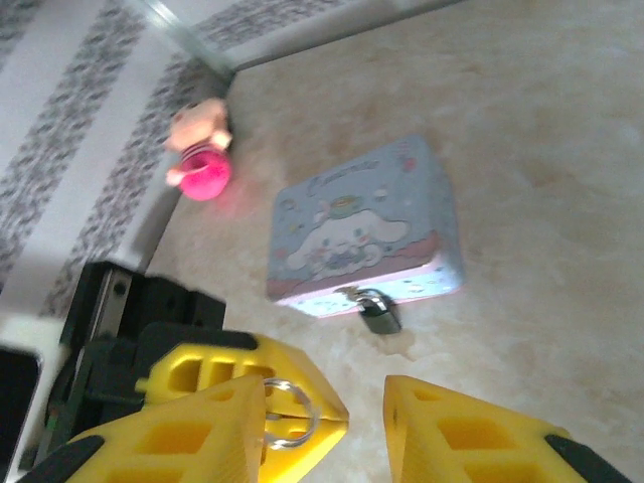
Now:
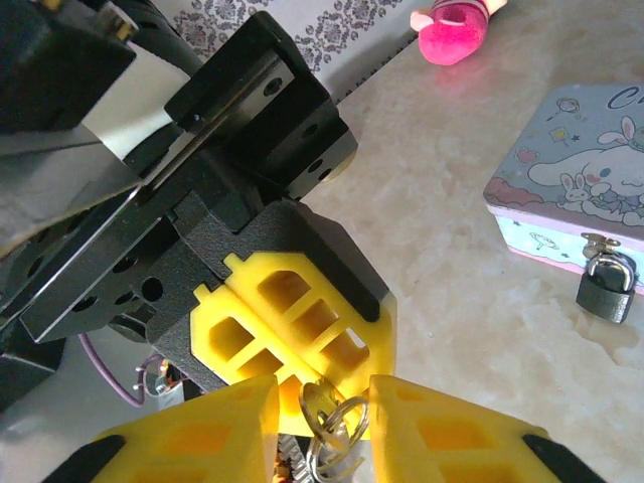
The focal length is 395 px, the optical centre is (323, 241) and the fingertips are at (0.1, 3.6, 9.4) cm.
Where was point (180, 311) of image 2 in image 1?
out of view
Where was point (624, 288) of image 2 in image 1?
[383, 309]
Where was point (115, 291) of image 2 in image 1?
out of view
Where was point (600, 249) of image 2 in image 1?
[353, 293]
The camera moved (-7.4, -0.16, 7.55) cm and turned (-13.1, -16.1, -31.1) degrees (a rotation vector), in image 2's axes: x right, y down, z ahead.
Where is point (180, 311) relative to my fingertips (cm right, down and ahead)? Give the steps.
Match in image 1: out of view, so can't triangulate
Depth by eye: about 10.2 cm
Right of the camera = (x - centre x) * depth / focal length = (180 - 323) * 10.2 / 395 = -3.7 cm
Down from the camera = (y - centre y) * depth / focal length = (311 - 241) * 10.2 / 395 = 1.8 cm
Offset = (right, down, depth) - fingertips = (-3.7, 1.8, 10.2) - (0.1, 3.6, 9.4) = (-3.8, -1.8, 0.8) cm
Would closing now pinch that exact spot? no
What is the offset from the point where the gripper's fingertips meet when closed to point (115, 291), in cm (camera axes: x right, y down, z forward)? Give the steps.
Match in image 1: out of view, so can't triangulate
Depth by eye: about 10.9 cm
Right of the camera = (x - centre x) * depth / focal length = (115 - 323) * 10.9 / 395 = -5.7 cm
Down from the camera = (y - centre y) * depth / focal length = (291 - 241) * 10.9 / 395 = 1.4 cm
Offset = (right, down, depth) - fingertips = (-5.7, 1.4, 10.9) - (0.1, 3.6, 9.4) = (-5.8, -2.2, 1.5) cm
Would closing now pinch that exact spot? no
